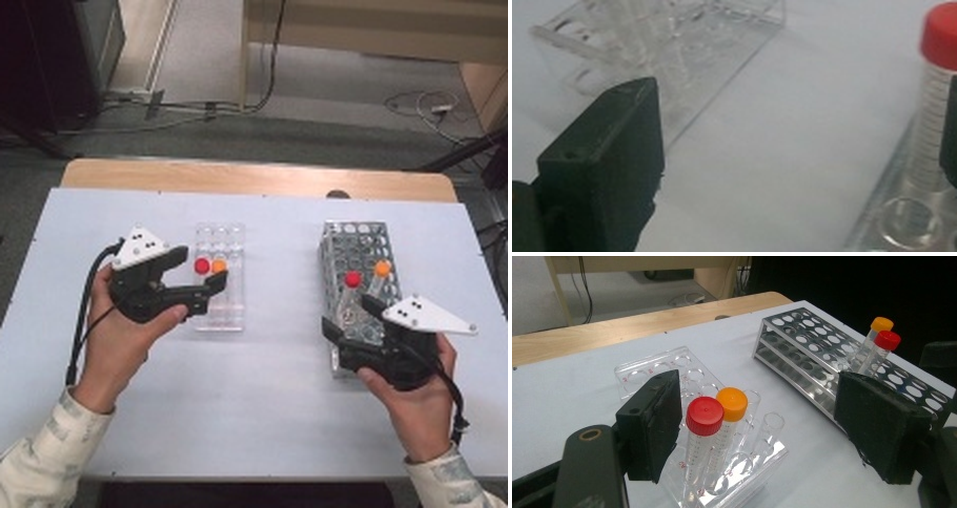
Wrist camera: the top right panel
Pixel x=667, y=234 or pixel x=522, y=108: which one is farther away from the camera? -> pixel x=522, y=108
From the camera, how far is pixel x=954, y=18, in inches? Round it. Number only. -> 4
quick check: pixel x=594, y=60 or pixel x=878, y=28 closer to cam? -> pixel x=594, y=60
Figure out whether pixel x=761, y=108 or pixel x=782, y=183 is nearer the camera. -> pixel x=782, y=183
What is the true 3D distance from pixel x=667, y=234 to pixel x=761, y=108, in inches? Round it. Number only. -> 4
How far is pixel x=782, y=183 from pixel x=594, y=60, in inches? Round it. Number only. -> 5
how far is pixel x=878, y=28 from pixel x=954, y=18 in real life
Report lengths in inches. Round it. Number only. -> 9
